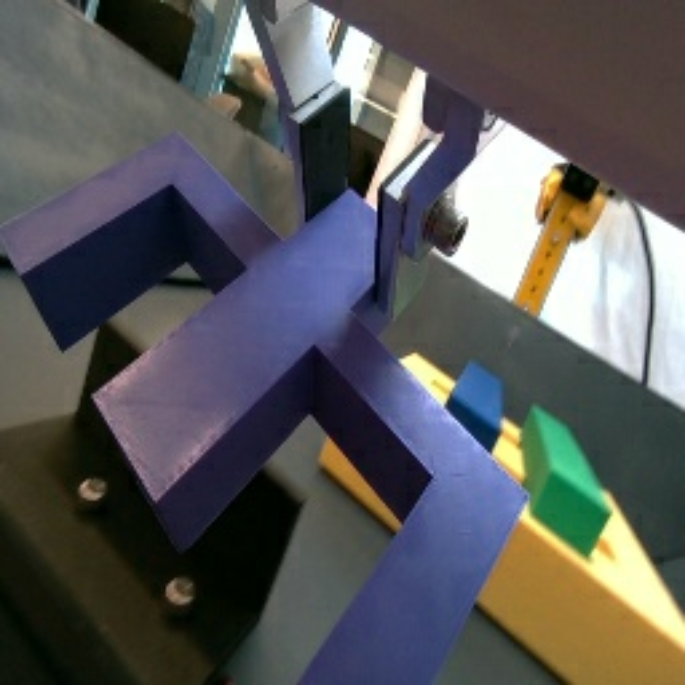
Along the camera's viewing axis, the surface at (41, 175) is 32.9 cm out.
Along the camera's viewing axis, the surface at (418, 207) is 16.1 cm out.
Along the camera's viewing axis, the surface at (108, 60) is 42.9 cm out.
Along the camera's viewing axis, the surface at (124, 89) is 44.0 cm out.
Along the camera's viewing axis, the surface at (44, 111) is 34.6 cm out.
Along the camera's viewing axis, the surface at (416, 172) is 16.2 cm out.
